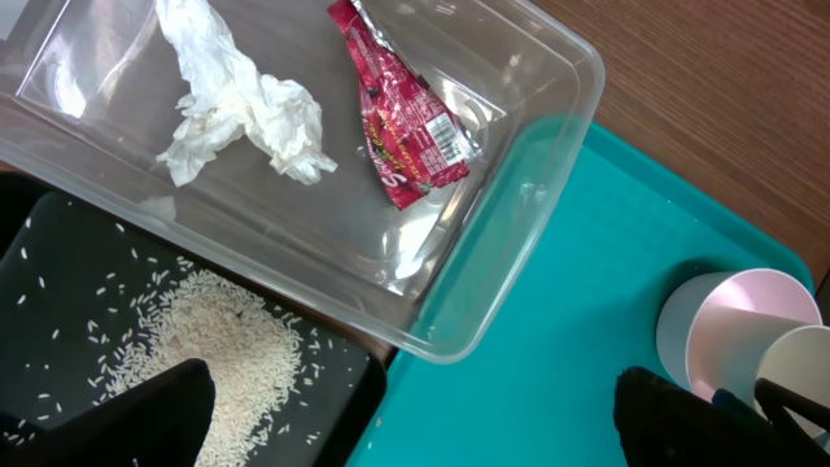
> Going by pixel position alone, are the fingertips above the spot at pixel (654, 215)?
No.
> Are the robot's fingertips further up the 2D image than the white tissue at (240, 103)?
No.
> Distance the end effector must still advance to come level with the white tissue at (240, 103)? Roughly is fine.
0.18 m along the approach axis.
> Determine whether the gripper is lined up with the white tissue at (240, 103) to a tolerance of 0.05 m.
No
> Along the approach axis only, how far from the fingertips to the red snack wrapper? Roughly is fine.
About 0.21 m along the axis.
